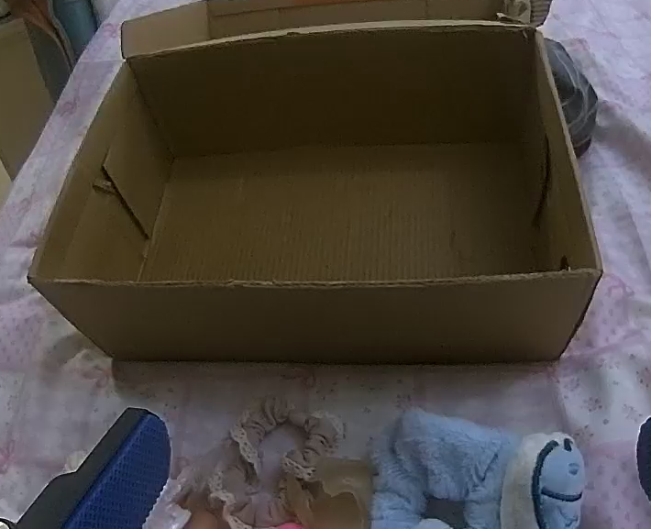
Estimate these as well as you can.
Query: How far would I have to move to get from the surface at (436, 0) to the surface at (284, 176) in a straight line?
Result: 8.9 inches
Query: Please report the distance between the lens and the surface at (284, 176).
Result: 16.2 inches
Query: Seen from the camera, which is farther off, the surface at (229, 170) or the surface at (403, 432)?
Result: The surface at (229, 170)
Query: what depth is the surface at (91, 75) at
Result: 22.8 inches
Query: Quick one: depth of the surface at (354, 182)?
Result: 15.6 inches
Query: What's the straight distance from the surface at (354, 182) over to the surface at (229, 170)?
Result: 3.9 inches
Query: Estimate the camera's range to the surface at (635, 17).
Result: 22.9 inches
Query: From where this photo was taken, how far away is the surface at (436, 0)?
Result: 18.5 inches
